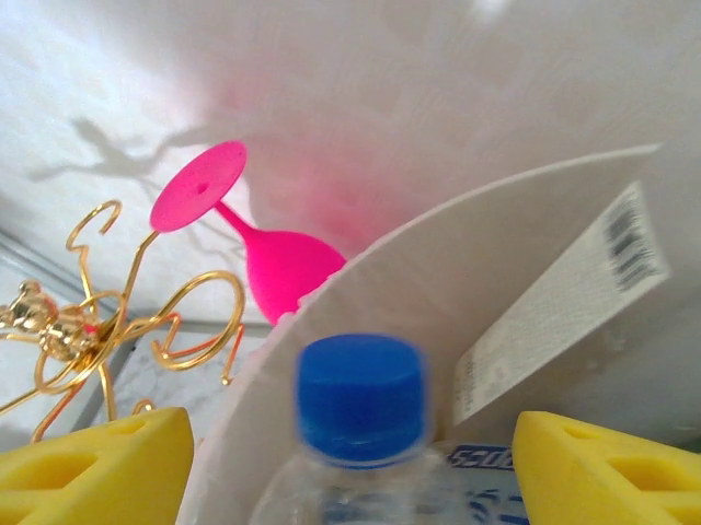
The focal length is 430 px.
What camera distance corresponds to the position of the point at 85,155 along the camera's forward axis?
372 mm

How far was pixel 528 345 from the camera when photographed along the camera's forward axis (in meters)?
0.15

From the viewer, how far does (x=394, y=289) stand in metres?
0.17

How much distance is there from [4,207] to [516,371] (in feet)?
2.06

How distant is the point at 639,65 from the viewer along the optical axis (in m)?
0.19

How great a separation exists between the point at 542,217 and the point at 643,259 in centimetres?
5.8

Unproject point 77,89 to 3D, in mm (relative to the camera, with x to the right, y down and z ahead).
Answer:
(-193, -125, 301)

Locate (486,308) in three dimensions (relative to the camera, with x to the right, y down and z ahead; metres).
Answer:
(0.059, 0.019, 0.187)

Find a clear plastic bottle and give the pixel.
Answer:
(362, 400)

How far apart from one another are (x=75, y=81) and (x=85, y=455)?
312mm

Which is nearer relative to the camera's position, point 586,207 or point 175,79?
point 586,207

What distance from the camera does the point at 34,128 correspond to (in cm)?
35.7

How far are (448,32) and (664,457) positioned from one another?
0.633ft

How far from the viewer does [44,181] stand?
1.425 feet

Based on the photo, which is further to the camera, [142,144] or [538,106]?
[142,144]

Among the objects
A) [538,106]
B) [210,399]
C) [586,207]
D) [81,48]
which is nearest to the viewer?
[586,207]

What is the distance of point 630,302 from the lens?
109 mm

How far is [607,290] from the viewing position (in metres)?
0.12
